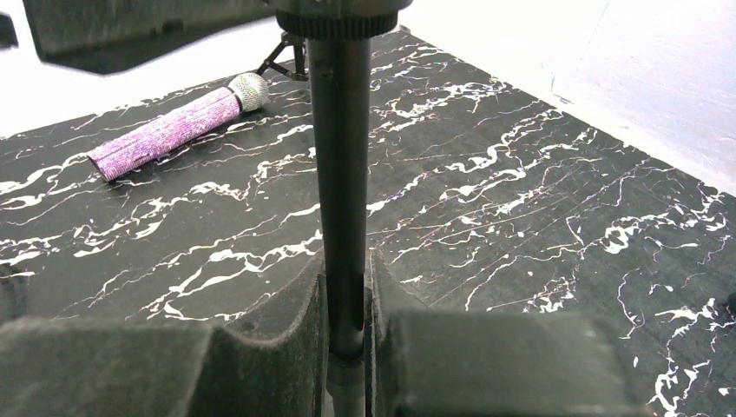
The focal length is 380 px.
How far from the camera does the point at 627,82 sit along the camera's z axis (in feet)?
1.630

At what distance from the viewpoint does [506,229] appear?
1.274 feet

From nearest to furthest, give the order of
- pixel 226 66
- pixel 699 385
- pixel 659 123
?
1. pixel 699 385
2. pixel 659 123
3. pixel 226 66

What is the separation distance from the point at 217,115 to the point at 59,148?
0.201 meters

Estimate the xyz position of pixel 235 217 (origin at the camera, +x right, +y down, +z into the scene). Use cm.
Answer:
(-13.9, 0.6, 39.3)

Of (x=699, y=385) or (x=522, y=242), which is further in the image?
(x=522, y=242)

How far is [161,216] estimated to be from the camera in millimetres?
392

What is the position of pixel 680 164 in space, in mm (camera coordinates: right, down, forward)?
(395, -60, 471)

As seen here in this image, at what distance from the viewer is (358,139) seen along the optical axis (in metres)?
0.078

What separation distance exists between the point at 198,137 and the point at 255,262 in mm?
234

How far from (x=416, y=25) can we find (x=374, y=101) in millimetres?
305

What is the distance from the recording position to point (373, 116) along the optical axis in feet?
1.758

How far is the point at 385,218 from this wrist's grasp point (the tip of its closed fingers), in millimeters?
249

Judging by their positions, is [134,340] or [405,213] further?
[405,213]

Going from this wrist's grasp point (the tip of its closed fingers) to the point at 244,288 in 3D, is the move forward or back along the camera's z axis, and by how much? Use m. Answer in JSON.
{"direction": "forward", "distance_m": 0.184}

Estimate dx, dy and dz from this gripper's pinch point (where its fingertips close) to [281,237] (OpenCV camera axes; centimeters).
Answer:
(-7.9, 0.8, 22.7)

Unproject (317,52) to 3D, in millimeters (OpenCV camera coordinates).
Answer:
(-9, -28, 65)

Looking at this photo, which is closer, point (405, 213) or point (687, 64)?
point (405, 213)

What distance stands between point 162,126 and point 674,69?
62.4 cm

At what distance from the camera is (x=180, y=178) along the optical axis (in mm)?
436

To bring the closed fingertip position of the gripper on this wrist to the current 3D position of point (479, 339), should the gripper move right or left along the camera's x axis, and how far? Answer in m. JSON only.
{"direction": "right", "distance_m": 0.018}

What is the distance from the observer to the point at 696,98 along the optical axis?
17.52 inches

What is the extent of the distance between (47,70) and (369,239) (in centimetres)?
48.9

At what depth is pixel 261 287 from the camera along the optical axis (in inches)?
13.17

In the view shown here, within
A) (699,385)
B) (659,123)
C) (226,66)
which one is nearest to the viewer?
(699,385)

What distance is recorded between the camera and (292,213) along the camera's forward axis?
0.400m

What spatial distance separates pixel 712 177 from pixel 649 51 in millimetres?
172
